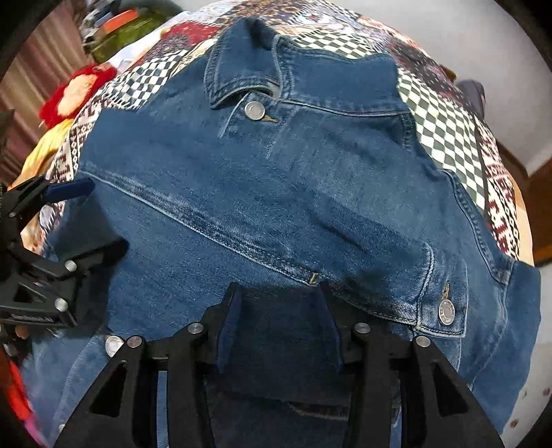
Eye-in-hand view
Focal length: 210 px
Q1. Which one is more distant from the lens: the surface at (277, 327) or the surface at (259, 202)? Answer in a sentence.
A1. Depth comparison of the surface at (277, 327) and the surface at (259, 202): the farther is the surface at (259, 202).

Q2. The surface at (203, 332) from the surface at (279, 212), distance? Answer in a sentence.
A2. The real-world distance between the surface at (203, 332) and the surface at (279, 212) is approximately 84 mm.

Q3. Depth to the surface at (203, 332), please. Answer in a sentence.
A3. The distance from the camera to the surface at (203, 332) is 71 mm.

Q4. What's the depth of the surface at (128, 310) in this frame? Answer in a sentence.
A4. The distance between the lens and the surface at (128, 310) is 109 mm.

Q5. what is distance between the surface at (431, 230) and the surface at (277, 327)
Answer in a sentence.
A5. A string stretched from the surface at (431, 230) to the surface at (277, 327) would measure 127 mm.

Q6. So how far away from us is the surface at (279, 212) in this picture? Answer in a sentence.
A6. The distance from the camera to the surface at (279, 212) comes out to 131 mm.

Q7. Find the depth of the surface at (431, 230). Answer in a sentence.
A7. The scene depth at the surface at (431, 230) is 127 mm.

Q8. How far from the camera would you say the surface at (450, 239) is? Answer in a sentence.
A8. The surface at (450, 239) appears at a camera distance of 124 mm.

